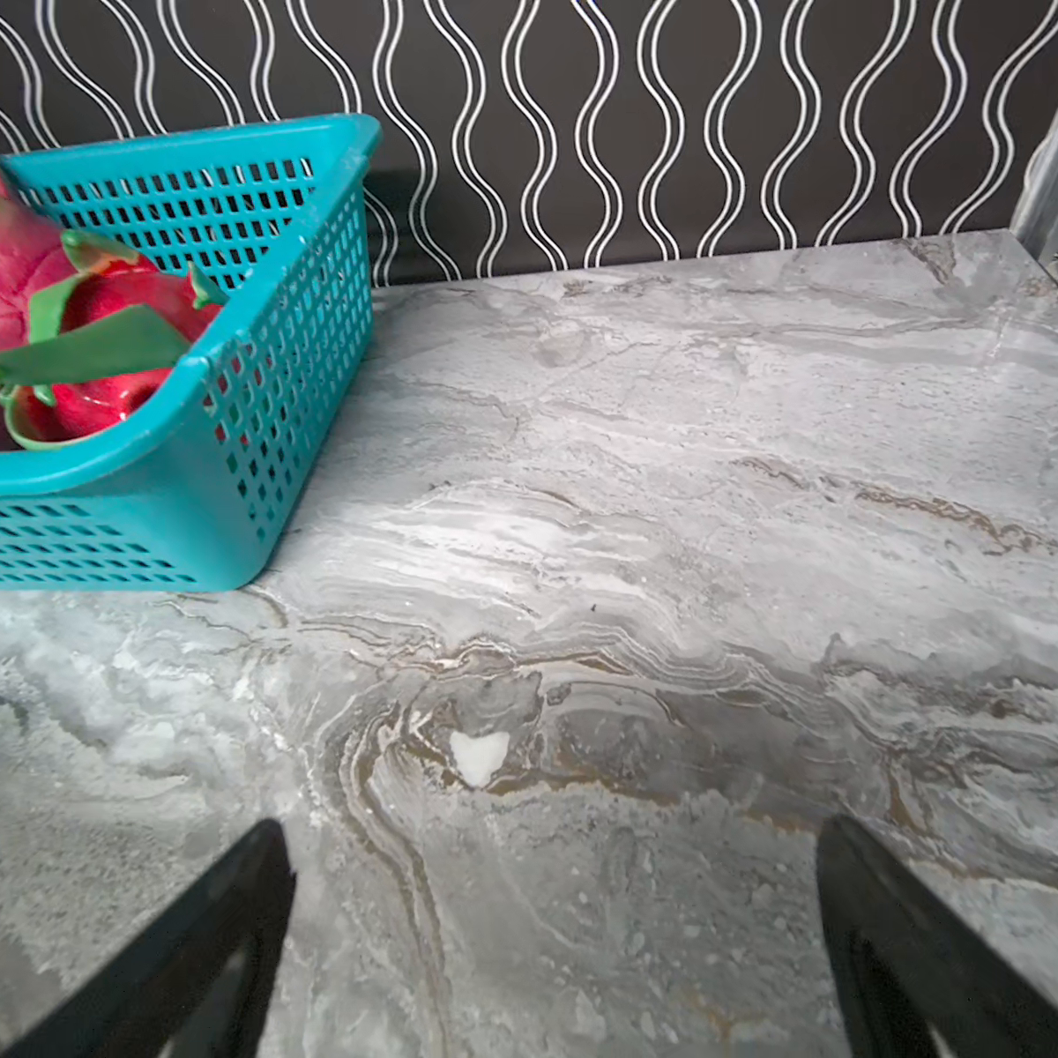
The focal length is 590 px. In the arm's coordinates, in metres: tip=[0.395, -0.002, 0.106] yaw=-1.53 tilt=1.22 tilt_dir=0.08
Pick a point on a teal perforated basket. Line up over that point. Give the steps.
Teal perforated basket: pixel (162, 504)
Going straight down, the gripper lands at: (599, 970)
Error right in the image ≈ -0.143 m
Error up in the image ≈ 0.114 m
Image right, in the arm's axes = (cos(yaw), sin(yaw)) = (cos(-1.53), sin(-1.53)) = (0.041, -0.999)
Image up, in the arm's axes = (-sin(yaw), cos(yaw)) = (0.999, 0.041)
Move = error right · image right + error up · image up = -0.143 · (0.041, -0.999) + 0.114 · (0.999, 0.041) = (0.108, 0.148) m
Target = tip + move = (0.395, -0.002) + (0.108, 0.148) = (0.503, 0.146) m
Distance to move = √(0.108² + 0.148²) = 0.183 m
Lined up before the move (within 0.02 m)? 0.183 ≥ 0.02, so no
